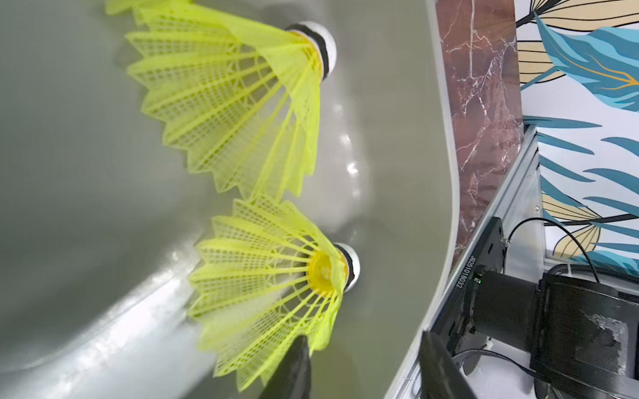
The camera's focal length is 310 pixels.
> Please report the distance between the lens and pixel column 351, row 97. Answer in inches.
6.6
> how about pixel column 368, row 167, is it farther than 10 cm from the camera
Yes
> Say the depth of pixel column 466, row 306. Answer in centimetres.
30.7
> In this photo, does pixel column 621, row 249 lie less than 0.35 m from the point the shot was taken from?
No
